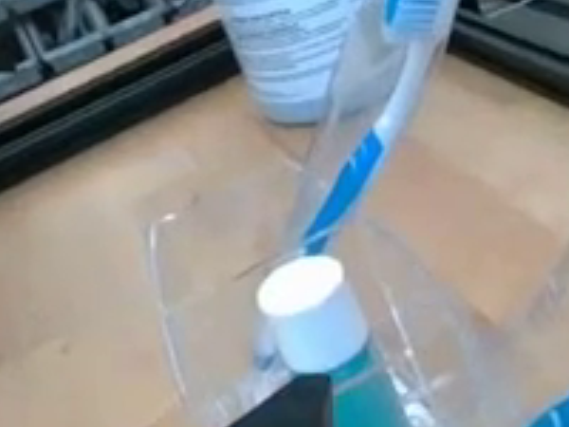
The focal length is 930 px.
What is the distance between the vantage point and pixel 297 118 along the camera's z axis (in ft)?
1.726

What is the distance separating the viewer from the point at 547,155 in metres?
0.408

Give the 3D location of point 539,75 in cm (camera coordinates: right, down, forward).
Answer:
(13.0, -7.0, 45.6)

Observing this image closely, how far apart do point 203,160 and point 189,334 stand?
0.171 meters

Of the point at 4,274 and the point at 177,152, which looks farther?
the point at 177,152

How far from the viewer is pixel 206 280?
0.421m

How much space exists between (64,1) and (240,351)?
1.944 m

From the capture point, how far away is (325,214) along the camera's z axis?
0.266 m

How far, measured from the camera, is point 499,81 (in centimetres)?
49.0

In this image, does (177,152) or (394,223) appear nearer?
(394,223)

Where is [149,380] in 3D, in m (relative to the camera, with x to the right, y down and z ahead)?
(-0.054, 0.068, 0.380)

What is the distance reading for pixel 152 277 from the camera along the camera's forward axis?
0.449 metres

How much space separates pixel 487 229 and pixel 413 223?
36mm

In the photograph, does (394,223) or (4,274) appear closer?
(394,223)

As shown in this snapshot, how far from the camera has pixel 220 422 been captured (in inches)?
13.02

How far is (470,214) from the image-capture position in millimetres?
392

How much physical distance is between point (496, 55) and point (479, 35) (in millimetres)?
20

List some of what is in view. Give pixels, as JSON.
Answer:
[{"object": "small blue tube", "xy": [339, 405]}]
